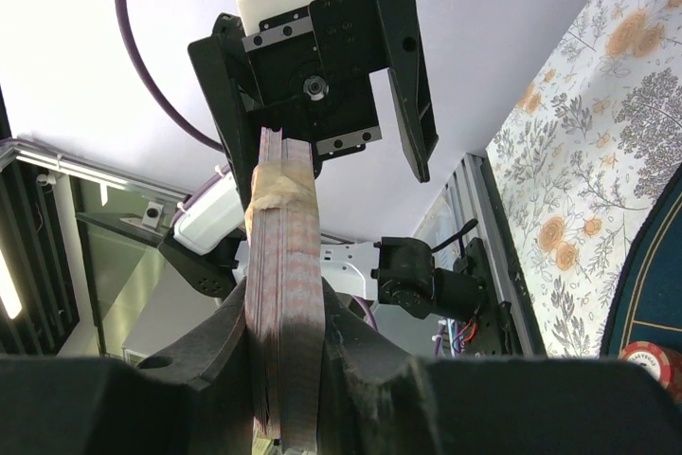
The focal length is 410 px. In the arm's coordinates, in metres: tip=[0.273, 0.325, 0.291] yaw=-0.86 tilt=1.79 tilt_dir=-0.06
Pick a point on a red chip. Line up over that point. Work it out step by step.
Red chip: at (660, 360)
Spot straight below the gripper: right of the picture
Offset right in the picture ≈ 0.002 m
Offset up in the picture ≈ 0.119 m
Picture right, in the arm's axes = (cos(yaw), sin(yaw)) = (cos(-0.86), sin(-0.86)) = (0.652, -0.758)
Picture up, in the arm's axes = (-sin(yaw), cos(yaw)) = (0.758, 0.652)
Move = offset right * picture right + offset up * picture up = 0.002 * (0.652, -0.758) + 0.119 * (0.758, 0.652) = (0.092, 0.076) m
Target = tip + move = (0.273, 0.325) + (0.092, 0.076) = (0.365, 0.401) m
Distance to move = sqrt(0.092^2 + 0.076^2) = 0.119 m
Lined up to begin with (within 0.02 m)? 0.119 >= 0.02, so no
